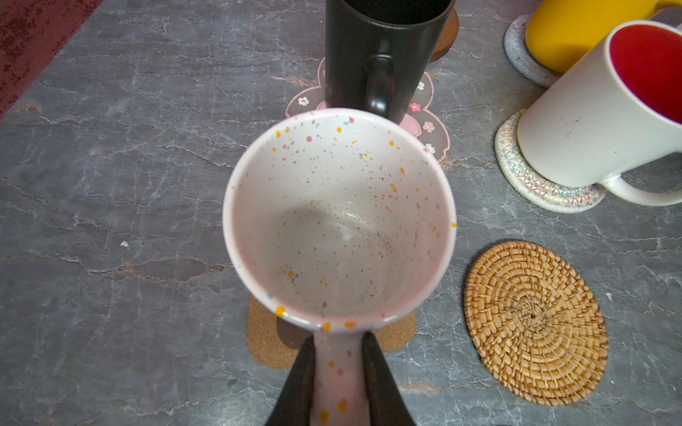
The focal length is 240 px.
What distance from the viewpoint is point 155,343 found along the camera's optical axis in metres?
0.166

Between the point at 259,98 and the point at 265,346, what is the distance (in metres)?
0.203

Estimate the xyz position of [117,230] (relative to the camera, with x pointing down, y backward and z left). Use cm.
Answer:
(1.4, -18.8, 17.3)

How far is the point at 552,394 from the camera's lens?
0.538 ft

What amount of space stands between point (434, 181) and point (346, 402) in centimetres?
7.8

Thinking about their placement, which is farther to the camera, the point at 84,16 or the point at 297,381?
the point at 84,16

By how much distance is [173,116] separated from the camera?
0.222 meters

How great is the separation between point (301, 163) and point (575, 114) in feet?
0.656

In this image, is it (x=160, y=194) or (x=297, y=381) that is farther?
(x=160, y=194)

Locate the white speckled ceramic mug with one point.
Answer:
(337,221)

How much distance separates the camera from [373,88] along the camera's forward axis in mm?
143

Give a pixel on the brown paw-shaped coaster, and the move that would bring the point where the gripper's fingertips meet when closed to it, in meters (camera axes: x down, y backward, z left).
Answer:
(266, 343), offset (0.034, -0.071, 0.049)

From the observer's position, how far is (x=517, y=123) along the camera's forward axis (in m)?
0.235

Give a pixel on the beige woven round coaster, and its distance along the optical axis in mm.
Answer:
(535, 185), 215 mm

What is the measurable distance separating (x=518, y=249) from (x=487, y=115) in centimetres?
13.0

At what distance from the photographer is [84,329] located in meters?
0.166

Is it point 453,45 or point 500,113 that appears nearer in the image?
point 500,113

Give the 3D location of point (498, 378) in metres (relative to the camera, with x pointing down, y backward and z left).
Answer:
(0.108, -0.166, -0.111)

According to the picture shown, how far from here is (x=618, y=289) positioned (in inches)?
7.72

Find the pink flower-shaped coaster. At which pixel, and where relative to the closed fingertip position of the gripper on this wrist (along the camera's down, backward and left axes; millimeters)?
(428, 127), offset (-126, -137, -87)

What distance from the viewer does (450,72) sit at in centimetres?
25.9
